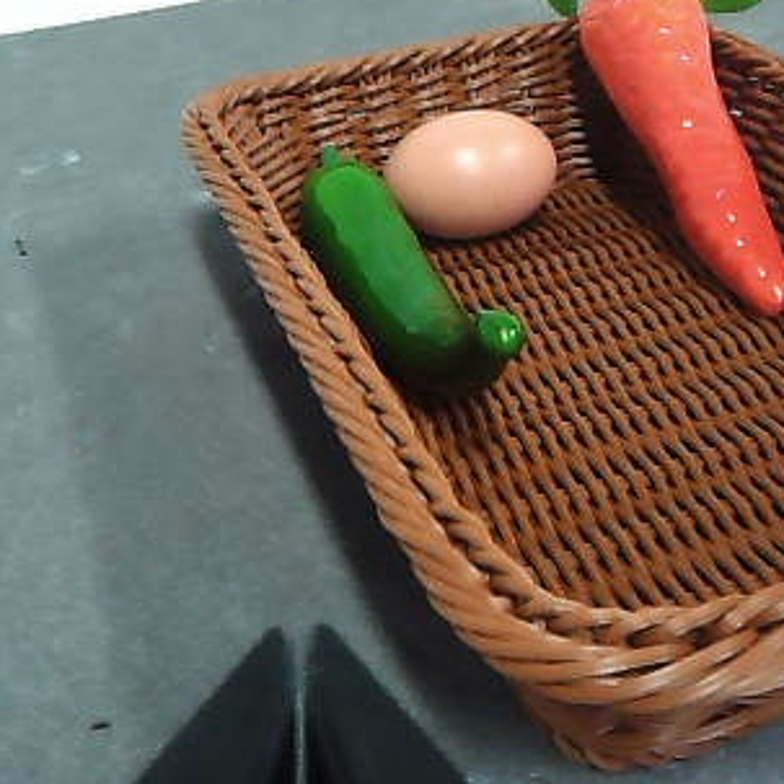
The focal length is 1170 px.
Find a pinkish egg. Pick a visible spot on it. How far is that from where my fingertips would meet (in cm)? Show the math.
Where the fingertips would meet: pixel (310, 658), depth ≈ 12.3 cm
Pinkish egg: pixel (469, 174), depth ≈ 39.0 cm
Forward = object depth − fingertip depth = 39.0 − 12.3 = 26.7 cm
Right of the fingertips ≈ 5.5 cm
Down from the fingertips ≈ -9.7 cm
Straight-line distance = √(forward² + right² + down²) = √(26.7² + 5.5² + (-9.7)²) = 28.9 cm
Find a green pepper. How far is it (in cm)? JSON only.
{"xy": [399, 270], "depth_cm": 35.0}
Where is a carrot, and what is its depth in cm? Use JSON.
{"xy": [694, 115], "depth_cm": 37.8}
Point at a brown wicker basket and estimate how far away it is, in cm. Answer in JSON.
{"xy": [749, 534], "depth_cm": 28.4}
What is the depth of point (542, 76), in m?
0.441
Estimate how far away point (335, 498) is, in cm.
32.6
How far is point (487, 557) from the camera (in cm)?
20.8
